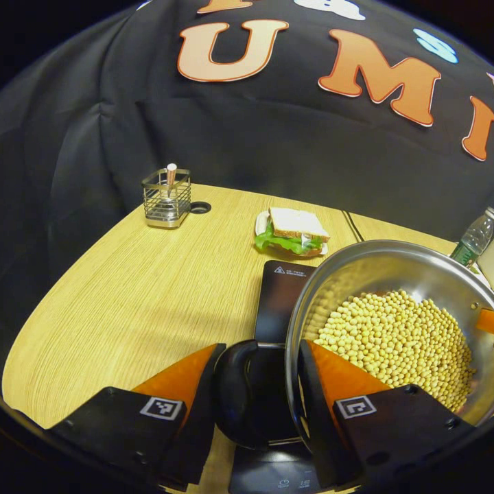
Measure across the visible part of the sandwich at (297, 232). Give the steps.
True size ≈ 14.5 cm
Opposite edges: (256, 225), (329, 238)
Apparent size = √((329 − 256)² + (238 − 225)²) = 74 px
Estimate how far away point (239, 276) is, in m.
0.32
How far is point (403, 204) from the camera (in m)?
0.59
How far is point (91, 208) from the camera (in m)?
0.56
